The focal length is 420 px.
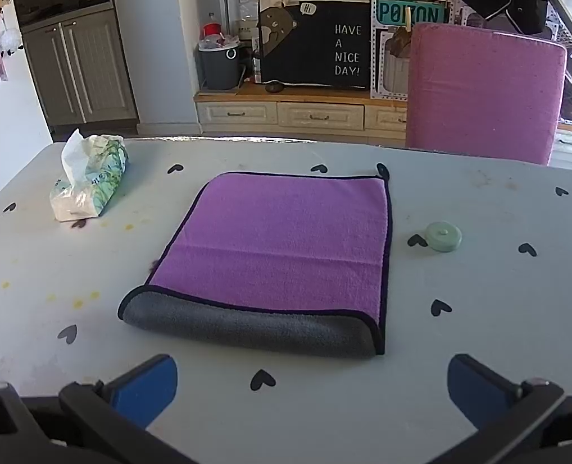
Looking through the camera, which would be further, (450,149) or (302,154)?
(450,149)

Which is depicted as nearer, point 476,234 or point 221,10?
point 476,234

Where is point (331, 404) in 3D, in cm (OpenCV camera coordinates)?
(4.2, 16.2, 36.8)

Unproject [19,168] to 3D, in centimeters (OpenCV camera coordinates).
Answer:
(-91.8, -22.7, 121.6)

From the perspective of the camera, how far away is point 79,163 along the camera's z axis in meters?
0.633

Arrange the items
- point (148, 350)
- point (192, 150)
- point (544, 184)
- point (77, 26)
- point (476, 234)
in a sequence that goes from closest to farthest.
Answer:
point (148, 350), point (476, 234), point (544, 184), point (192, 150), point (77, 26)

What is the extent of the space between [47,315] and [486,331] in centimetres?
53.8

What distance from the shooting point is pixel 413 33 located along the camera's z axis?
1.668m

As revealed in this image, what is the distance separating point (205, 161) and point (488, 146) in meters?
1.567

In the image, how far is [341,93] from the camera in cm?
216.6

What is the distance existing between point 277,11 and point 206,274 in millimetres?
1918

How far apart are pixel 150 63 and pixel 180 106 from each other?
330 mm

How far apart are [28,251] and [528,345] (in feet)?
2.340

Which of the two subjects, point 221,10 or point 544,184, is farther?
point 221,10

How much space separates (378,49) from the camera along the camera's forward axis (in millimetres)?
1915

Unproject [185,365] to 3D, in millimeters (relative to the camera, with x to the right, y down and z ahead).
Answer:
(-107, 138, 414)

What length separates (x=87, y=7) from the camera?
80.69 inches

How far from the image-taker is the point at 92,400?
75 millimetres

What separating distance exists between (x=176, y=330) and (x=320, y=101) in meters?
1.932

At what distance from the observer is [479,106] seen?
171.6 cm

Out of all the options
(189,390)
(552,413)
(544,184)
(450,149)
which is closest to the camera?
(552,413)

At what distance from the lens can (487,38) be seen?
1545 mm

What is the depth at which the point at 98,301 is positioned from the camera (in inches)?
19.41
